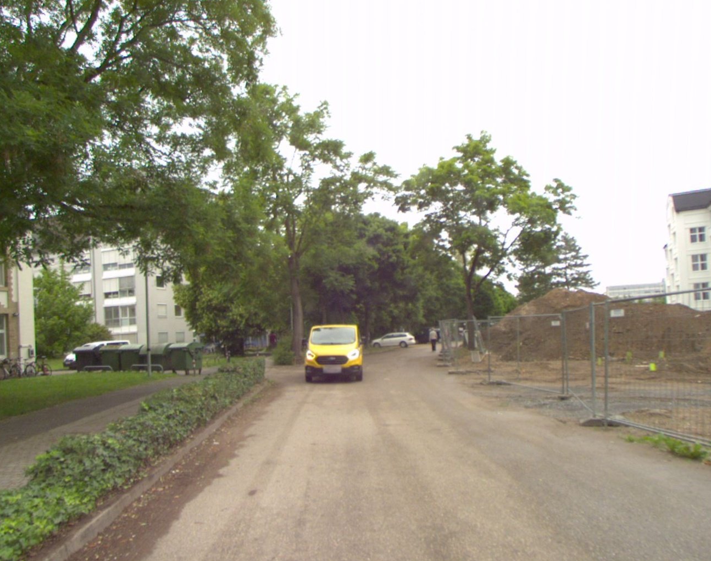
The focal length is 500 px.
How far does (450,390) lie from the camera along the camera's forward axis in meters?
14.8

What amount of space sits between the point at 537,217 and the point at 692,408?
1384 cm

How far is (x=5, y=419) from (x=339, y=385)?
9.51 meters

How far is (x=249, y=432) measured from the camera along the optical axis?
28.3ft

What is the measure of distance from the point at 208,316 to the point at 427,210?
19716 millimetres

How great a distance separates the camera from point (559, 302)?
127ft

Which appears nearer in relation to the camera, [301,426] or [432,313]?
[301,426]

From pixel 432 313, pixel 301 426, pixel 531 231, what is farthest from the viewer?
pixel 432 313

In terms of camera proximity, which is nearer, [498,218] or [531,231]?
[531,231]

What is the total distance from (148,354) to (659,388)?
19150 millimetres

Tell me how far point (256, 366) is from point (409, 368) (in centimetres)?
980

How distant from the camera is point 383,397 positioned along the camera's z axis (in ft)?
44.7

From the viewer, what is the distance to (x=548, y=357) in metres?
22.5

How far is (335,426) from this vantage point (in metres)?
9.47

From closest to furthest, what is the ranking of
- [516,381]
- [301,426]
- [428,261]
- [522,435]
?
[522,435], [301,426], [516,381], [428,261]

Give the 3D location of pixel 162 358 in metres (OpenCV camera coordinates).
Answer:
(-8.65, 3.51, 21.65)

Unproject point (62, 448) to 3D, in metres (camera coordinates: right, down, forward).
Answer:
(-4.37, 2.50, 7.04)

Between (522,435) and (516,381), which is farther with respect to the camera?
(516,381)

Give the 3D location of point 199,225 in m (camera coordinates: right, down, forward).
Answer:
(-2.54, -0.86, 8.08)

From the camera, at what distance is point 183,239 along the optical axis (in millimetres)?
8507

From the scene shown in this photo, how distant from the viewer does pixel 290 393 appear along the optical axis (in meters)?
14.5

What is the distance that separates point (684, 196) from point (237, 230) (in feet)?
269

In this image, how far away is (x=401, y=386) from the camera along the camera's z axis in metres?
16.2
